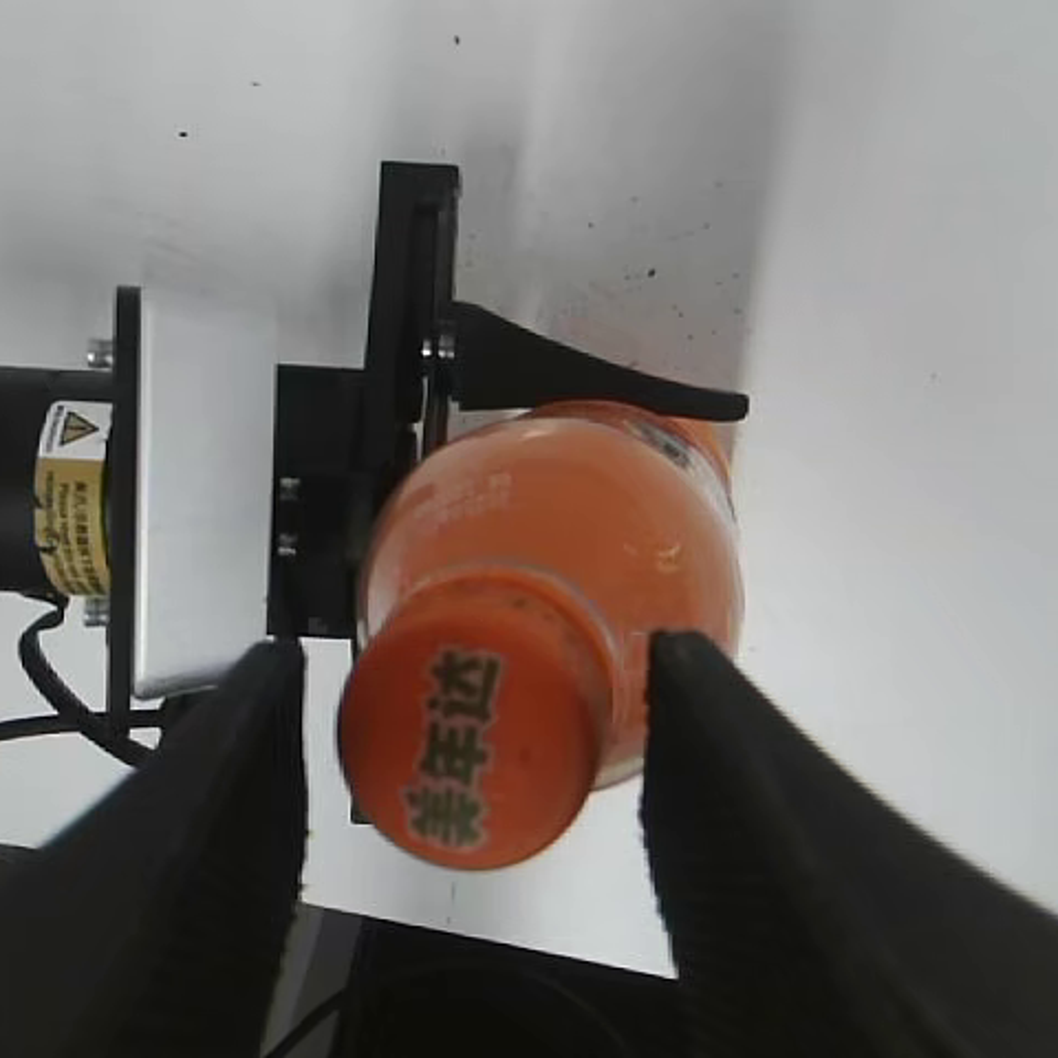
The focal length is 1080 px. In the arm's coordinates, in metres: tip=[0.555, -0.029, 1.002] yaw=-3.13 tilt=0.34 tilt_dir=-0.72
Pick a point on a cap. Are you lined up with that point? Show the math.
Cap: pixel (472, 737)
Where the gripper would land: (477, 717)
Error right in the image ≈ 0.003 m
Error up in the image ≈ 0.003 m
Image right, in the arm's axes = (cos(yaw), sin(yaw)) = (cos(-3.13), sin(-3.13)) = (-1.000, -0.012)
Image up, in the arm's axes = (-sin(yaw), cos(yaw)) = (0.012, -1.000)
Move = error right * image right + error up * image up = 0.003 * (-1.000, -0.012) + 0.003 * (0.012, -1.000) = (-0.003, -0.003) m
Goal = tip + move = (0.555, -0.029) + (-0.003, -0.003) = (0.552, -0.032) m
Distance to move = sqrt((-0.003)^2 + (-0.003)^2) = 0.004 m
Lined up (within 0.02 m)? 0.004 < 0.02, so yes
